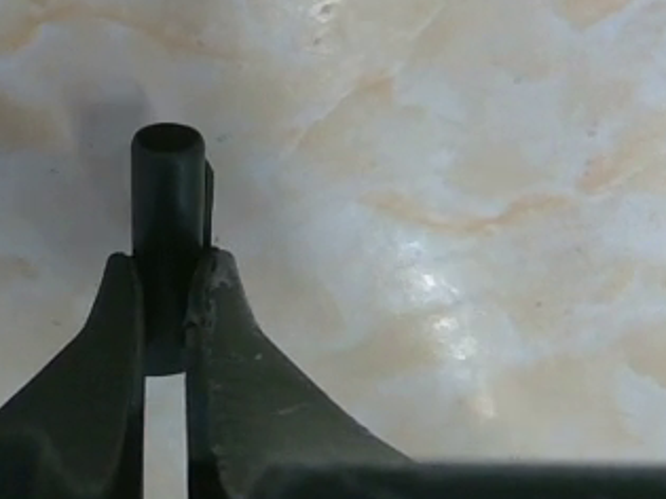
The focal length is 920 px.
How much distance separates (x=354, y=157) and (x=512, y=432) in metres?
0.08

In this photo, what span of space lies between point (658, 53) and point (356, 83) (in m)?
0.05

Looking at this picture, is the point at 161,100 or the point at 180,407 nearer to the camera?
the point at 180,407

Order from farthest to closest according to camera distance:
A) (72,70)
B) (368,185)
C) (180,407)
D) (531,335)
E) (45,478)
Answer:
(531,335), (368,185), (72,70), (180,407), (45,478)

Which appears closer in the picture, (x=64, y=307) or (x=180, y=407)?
(x=180, y=407)

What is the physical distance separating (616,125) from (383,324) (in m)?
0.05

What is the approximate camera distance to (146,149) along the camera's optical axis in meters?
0.13

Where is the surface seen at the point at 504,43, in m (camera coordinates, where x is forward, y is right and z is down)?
(0.148, 0.026, -0.033)

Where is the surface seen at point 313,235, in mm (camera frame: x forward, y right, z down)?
(162, -4, -3)

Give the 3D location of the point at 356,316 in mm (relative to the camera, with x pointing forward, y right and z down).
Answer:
(176, 3, 12)

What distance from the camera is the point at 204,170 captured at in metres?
0.13

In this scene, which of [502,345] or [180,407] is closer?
[180,407]

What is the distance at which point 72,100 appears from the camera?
138 millimetres

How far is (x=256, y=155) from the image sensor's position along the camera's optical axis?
0.494 ft

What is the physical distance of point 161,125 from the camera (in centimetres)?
13.4

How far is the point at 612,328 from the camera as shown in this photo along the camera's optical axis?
190 mm

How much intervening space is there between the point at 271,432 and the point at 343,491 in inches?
1.85

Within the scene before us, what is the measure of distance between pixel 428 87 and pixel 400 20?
13 millimetres

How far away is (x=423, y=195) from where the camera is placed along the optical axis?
0.532ft

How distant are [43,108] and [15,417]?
71mm

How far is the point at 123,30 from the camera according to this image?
0.435 feet

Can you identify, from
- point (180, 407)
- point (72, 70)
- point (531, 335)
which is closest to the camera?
point (180, 407)

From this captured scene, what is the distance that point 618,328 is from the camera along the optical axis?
19.1cm
